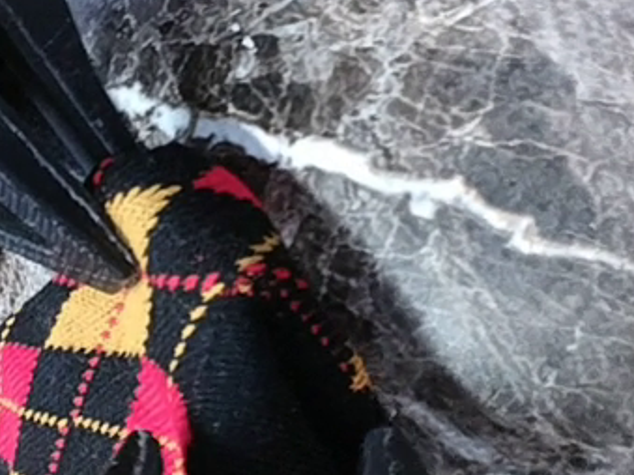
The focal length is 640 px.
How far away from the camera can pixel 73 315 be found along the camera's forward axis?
0.13 m

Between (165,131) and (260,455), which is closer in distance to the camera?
(260,455)

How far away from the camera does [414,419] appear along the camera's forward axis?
3.88 inches

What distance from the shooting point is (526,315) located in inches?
3.52

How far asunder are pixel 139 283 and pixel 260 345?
0.116 feet

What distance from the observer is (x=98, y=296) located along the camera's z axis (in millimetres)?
130

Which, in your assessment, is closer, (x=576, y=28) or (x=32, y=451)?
(x=576, y=28)

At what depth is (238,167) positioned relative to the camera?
0.12 m

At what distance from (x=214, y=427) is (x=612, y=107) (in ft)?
0.24

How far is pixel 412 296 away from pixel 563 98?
1.50 inches

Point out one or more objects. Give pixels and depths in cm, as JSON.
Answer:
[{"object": "part-bunched red-and-orange sock", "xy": [184, 395], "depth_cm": 9.7}]

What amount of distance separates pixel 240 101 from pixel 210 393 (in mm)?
59

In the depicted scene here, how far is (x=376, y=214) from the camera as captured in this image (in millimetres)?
105

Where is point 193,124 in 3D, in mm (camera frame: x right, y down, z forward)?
(-26, -24, 132)

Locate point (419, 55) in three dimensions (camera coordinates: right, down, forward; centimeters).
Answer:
(1.7, -3.0, 10.2)

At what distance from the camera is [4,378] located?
147 mm

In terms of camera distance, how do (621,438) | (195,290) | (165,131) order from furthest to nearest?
1. (165,131)
2. (195,290)
3. (621,438)

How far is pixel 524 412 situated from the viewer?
0.290 feet
